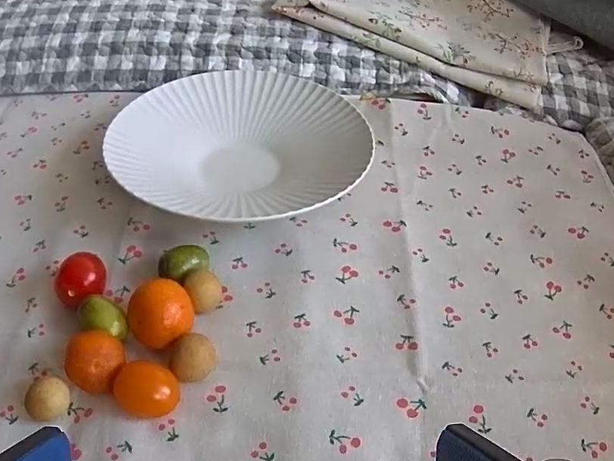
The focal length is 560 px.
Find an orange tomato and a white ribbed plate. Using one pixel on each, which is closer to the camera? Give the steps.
Orange tomato: pixel (143, 388), depth ≈ 30.4 cm
White ribbed plate: pixel (226, 147), depth ≈ 48.1 cm
Compare the depths: 30.4 < 48.1
Closer to the camera: orange tomato
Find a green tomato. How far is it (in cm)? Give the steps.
Position in the image: (185, 259)
Edge pixels: (159, 274), (205, 250)
Size in pixels = √((205 − 159)² + (274 − 250)²) = 52 px
Real size ≈ 3.5 cm
Distance = focal length × real size ÷ size in pixels = 560 × 3.5 ÷ 52 = 37.7 cm
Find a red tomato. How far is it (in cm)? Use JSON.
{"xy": [80, 276], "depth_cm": 35.2}
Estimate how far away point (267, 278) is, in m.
0.388
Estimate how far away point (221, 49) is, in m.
0.543
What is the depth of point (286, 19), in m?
0.564
